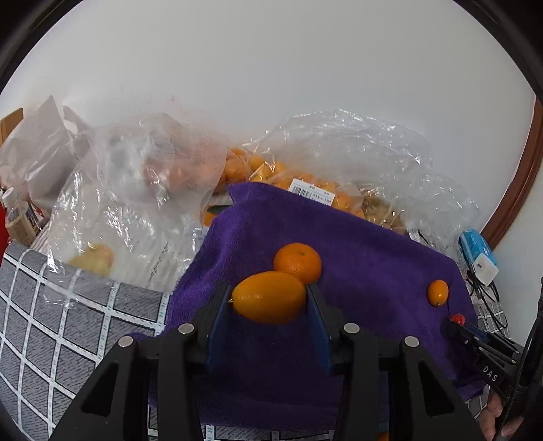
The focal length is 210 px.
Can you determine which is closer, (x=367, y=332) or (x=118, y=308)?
(x=367, y=332)

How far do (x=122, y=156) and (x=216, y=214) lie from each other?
0.126 metres

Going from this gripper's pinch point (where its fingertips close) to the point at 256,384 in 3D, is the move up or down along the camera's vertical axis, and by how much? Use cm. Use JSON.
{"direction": "down", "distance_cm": 5.8}

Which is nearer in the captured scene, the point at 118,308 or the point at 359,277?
the point at 118,308

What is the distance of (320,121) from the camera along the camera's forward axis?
238 mm

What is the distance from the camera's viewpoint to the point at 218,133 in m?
0.309

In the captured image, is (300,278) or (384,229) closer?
(300,278)

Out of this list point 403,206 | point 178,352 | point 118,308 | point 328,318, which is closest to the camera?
point 178,352

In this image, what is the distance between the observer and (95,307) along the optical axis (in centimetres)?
11.0

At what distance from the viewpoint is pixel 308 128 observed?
9.79 inches

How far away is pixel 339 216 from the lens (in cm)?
22.7

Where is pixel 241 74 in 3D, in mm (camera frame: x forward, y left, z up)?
(245, 41, 243)

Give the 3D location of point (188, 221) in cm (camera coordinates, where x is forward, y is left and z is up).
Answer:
(17.2, 6.9, 1.2)

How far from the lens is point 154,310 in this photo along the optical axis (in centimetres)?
13.0

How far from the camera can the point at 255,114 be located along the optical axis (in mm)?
288

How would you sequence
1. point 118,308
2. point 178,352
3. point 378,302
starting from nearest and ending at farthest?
point 178,352
point 118,308
point 378,302

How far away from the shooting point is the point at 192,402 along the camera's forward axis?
0.044 metres

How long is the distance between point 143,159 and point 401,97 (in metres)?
0.387

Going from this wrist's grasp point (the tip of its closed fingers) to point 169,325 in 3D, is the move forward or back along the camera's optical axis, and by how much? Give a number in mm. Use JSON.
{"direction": "back", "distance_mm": 27}

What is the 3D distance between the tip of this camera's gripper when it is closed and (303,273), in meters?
0.043

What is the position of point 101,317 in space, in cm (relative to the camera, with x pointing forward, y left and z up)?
(10.9, 12.3, -6.1)

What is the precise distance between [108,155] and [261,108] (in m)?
0.229

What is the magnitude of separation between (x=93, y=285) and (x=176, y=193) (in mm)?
113

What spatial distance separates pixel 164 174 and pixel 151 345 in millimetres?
164

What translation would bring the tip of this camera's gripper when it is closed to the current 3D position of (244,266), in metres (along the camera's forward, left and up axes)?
(0.024, 0.018, 0.011)

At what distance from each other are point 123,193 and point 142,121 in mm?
91

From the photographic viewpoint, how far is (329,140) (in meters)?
0.263
